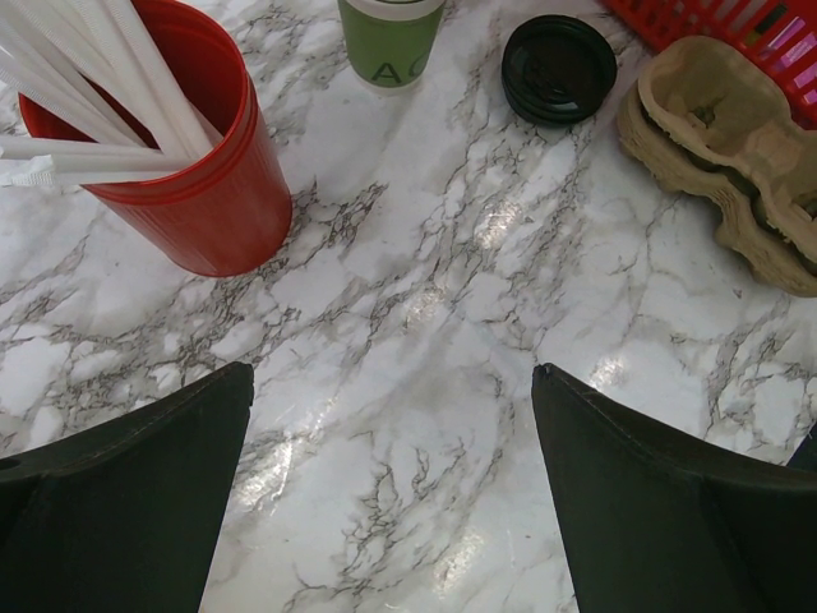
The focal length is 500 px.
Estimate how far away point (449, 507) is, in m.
0.36
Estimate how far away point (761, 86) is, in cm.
37.2
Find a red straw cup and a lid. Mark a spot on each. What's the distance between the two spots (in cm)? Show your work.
Red straw cup: at (220, 216), depth ≈ 28.3 cm
Lid: at (559, 69), depth ≈ 41.5 cm
Gap in the image plane ≈ 27.6 cm
Depth gap = 41.5 - 28.3 = 13.2 cm
Total distance = √(gap in the image plane² + depth gap²) = √(27.6² + 13.2²) = 30.6 cm
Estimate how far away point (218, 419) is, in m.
0.12
